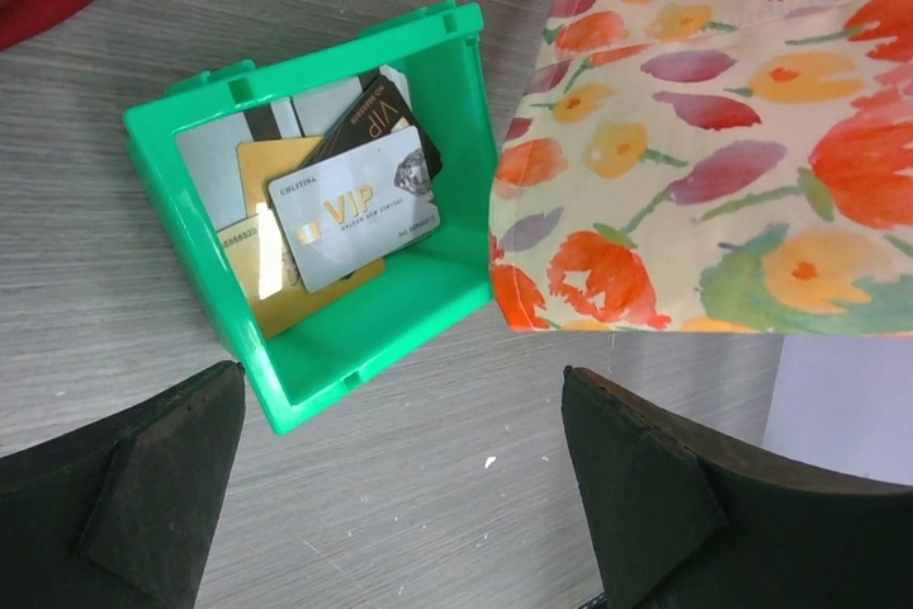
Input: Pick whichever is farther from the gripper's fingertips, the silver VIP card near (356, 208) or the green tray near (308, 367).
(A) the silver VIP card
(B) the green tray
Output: A
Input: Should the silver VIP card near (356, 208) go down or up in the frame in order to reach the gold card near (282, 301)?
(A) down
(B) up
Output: A
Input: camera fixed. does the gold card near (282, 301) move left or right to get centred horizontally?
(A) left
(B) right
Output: B
